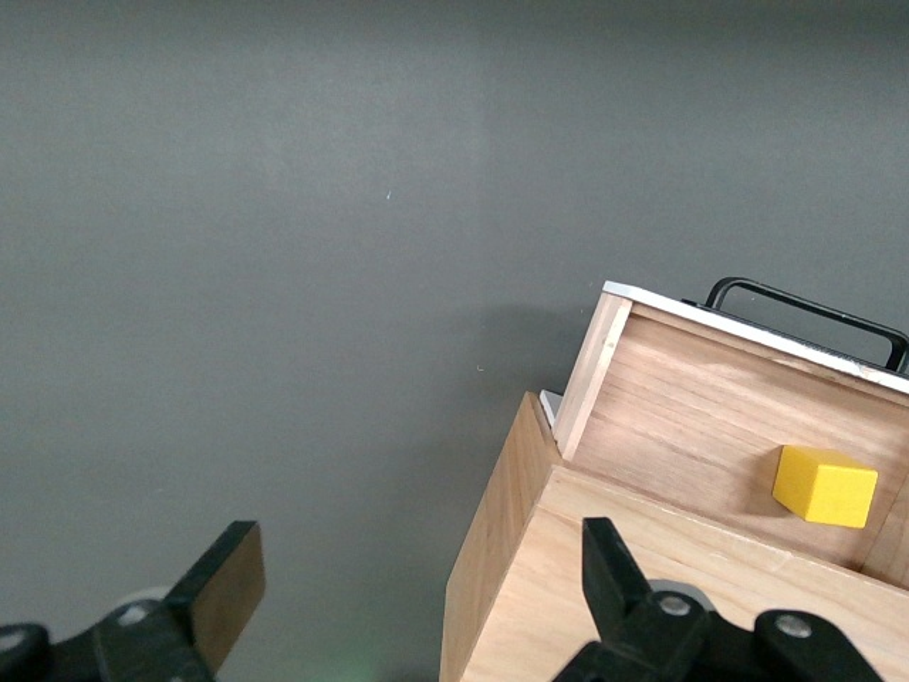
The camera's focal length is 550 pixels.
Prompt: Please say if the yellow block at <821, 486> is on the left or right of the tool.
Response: right

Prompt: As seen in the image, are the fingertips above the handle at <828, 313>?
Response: no

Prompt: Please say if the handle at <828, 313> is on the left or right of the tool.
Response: right

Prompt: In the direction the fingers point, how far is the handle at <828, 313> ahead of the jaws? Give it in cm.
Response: approx. 26.9 cm

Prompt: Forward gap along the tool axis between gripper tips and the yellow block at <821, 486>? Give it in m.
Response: approx. 0.262 m

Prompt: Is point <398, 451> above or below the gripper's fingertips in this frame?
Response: above

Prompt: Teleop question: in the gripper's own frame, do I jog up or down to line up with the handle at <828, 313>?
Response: up

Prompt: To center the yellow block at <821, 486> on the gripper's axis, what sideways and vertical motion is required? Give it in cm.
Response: 29.6 cm to the right and 7.1 cm down

